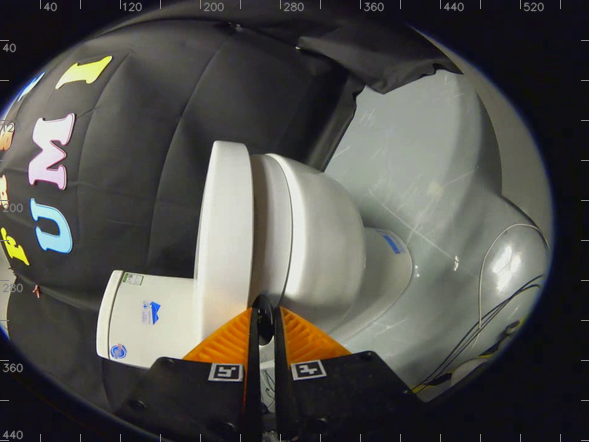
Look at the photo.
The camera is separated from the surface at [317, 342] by 9.0 cm.
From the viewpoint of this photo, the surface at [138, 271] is 77.2 cm away.
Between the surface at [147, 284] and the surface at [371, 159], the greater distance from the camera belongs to the surface at [371, 159].
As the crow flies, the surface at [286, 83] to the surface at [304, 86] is 9.5 cm.
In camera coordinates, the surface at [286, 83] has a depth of 66.6 cm.
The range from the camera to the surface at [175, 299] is 47.2 cm.
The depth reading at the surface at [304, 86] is 70.7 cm.
